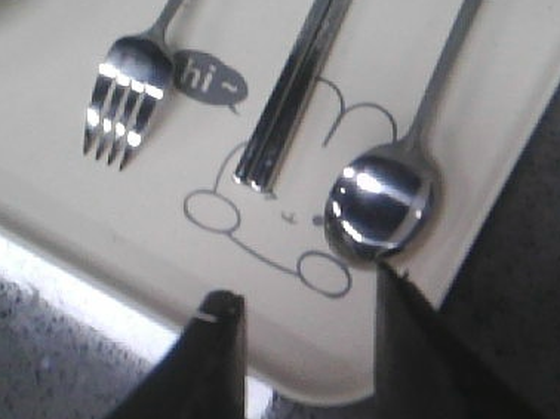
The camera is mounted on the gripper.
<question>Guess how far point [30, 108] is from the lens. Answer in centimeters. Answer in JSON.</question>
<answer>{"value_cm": 27.2}</answer>
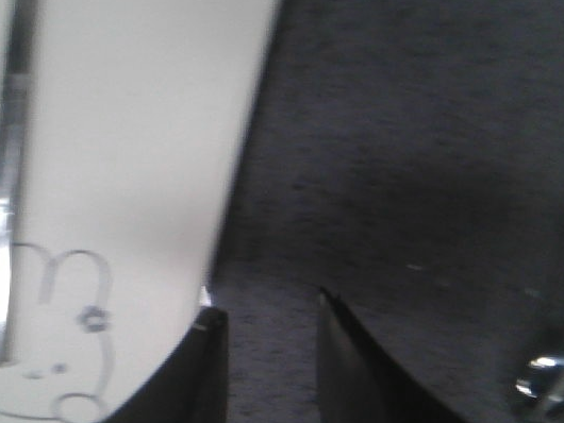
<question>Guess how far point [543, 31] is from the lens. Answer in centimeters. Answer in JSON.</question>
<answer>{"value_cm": 21.9}</answer>
